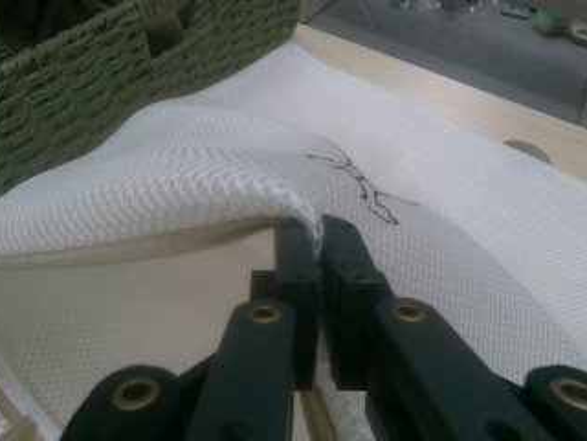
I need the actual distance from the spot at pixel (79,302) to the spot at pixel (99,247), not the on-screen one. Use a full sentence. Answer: The distance of the spot at pixel (79,302) from the spot at pixel (99,247) is about 6 inches.
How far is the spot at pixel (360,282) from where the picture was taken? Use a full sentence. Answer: From the lens, the spot at pixel (360,282) is about 3 inches away.
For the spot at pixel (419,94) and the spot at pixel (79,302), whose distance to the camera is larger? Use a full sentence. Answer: Of the spot at pixel (419,94) and the spot at pixel (79,302), the camera is farther from the spot at pixel (419,94).
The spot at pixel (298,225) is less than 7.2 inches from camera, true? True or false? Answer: True
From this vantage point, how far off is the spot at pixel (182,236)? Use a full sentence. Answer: Measured from the camera, the spot at pixel (182,236) is 5 inches away.
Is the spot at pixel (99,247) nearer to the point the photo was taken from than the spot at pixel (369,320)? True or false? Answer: False
